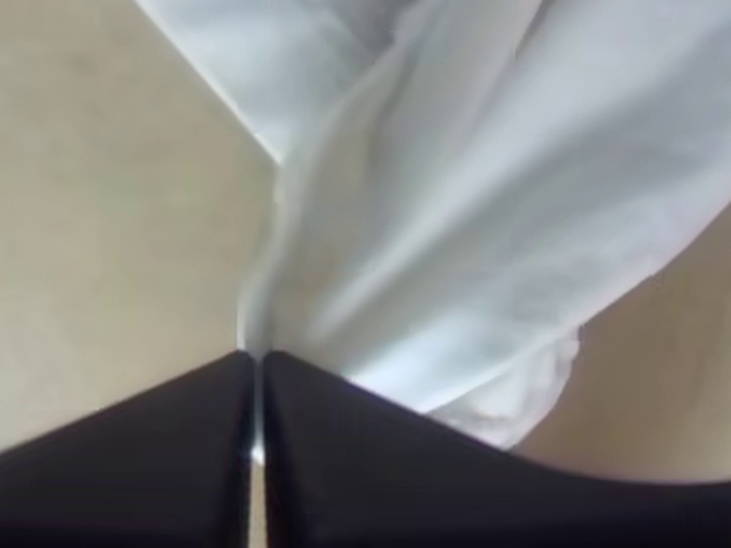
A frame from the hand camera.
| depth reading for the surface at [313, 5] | 0.141 meters |
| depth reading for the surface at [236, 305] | 0.147 meters |
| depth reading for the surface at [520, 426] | 0.170 meters |
